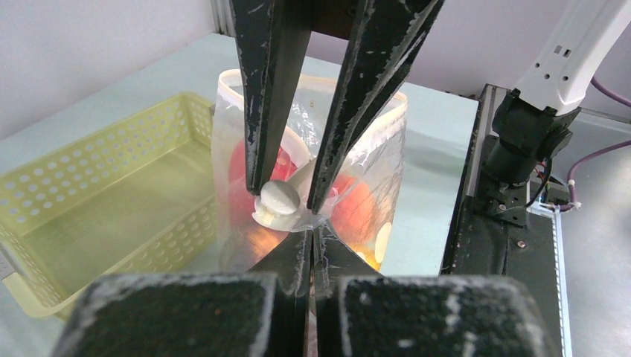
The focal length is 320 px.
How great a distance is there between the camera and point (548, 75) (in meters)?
0.37

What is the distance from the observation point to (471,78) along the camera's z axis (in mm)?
736

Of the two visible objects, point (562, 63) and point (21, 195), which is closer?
point (562, 63)

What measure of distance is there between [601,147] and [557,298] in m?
0.38

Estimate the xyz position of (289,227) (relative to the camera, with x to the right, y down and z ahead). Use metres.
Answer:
(-0.010, 0.017, 0.112)

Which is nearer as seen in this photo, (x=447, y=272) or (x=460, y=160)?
(x=447, y=272)

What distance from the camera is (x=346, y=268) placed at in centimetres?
8.4

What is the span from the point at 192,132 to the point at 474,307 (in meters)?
0.55

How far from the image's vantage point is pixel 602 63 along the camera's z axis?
0.61m

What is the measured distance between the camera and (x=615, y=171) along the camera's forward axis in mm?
535

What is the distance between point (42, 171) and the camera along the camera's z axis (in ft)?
1.27

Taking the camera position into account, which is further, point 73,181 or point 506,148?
point 506,148

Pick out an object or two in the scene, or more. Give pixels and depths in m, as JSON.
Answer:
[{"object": "zip-top bag", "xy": [381, 152], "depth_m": 0.166}, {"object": "white slider", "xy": [277, 199], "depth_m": 0.114}]

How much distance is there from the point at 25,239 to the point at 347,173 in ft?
1.49

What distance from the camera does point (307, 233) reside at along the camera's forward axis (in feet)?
0.37

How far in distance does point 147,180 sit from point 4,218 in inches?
6.23

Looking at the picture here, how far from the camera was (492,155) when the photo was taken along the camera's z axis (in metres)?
0.48

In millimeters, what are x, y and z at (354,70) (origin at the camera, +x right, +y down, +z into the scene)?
(11, -31, 92)
